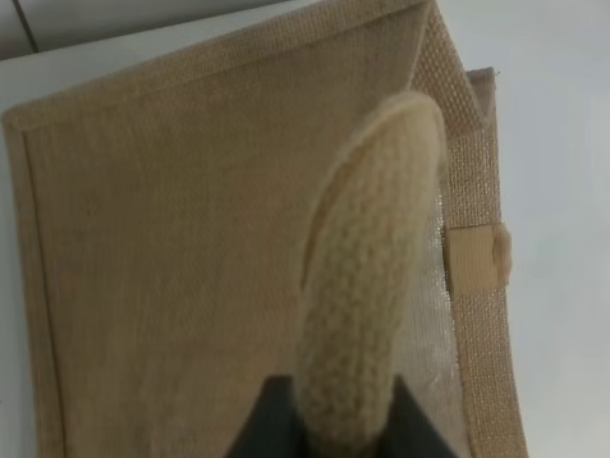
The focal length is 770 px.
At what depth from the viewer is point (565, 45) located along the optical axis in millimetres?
411

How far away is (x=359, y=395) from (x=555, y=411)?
30.1cm

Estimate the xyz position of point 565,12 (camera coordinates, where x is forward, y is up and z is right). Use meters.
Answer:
(0.416, 0.115, 0.138)

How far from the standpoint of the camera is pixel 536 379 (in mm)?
367

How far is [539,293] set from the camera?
376mm

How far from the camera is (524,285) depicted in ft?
1.234

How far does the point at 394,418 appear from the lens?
0.337 ft

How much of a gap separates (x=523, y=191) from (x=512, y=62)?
0.229ft

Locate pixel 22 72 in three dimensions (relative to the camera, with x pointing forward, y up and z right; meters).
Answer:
(0.404, 0.080, -0.145)

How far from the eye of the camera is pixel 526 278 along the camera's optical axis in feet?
1.237

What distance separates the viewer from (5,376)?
1.205 ft

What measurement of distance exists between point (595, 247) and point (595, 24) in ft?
0.401

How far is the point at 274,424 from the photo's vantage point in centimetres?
10.1

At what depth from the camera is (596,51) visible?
413mm

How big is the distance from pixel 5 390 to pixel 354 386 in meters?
0.316

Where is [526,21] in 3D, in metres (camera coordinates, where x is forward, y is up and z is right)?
(0.412, 0.109, 0.116)
